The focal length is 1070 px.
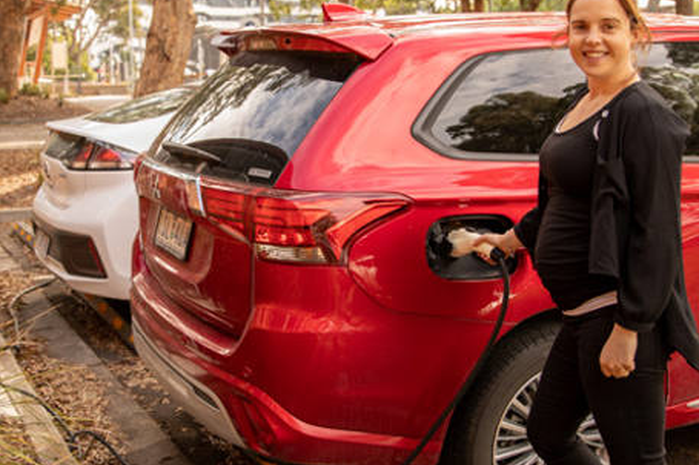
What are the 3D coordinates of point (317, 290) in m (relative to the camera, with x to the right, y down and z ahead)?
(-0.10, 0.19, 3.42)

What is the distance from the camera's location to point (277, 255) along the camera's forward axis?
136 inches

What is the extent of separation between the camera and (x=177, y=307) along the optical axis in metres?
4.11

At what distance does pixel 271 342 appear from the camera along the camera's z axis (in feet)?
11.4

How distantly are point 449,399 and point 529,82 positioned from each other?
1201mm

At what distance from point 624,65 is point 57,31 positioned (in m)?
72.7

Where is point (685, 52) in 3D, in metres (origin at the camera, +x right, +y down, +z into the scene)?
(1.35, -0.72, 4.28)

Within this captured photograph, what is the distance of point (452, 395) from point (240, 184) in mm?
1023

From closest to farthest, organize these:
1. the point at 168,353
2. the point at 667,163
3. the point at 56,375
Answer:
the point at 667,163 → the point at 168,353 → the point at 56,375

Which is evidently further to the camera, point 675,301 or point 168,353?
point 168,353

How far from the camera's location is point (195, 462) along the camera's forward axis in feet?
15.8

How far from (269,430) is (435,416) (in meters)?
0.57

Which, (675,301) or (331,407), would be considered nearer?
(675,301)

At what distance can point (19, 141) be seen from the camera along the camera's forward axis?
62.9ft

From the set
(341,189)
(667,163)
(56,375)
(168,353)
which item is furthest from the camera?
(56,375)

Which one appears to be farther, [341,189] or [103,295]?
[103,295]

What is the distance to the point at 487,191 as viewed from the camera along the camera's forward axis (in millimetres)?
3632

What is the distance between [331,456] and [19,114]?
76.8 ft

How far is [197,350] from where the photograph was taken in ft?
12.7

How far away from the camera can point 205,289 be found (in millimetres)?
3820

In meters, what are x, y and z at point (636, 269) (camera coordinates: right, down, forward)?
(0.74, 0.10, 2.74)

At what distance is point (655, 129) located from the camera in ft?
8.97

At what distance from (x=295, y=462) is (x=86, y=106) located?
971 inches
